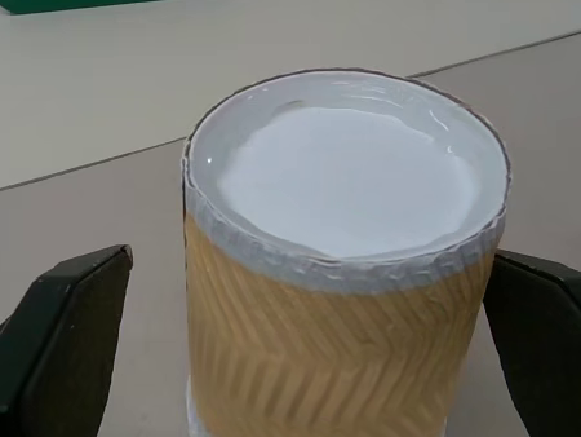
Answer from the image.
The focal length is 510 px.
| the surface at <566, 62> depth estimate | 28 centimeters |
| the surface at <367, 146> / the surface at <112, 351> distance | 6 centimeters |
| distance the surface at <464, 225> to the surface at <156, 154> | 17 centimeters |
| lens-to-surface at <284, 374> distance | 8 centimeters |
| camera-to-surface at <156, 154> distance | 22 centimeters |
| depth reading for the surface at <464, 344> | 10 centimeters |
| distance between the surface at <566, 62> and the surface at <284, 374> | 27 centimeters |
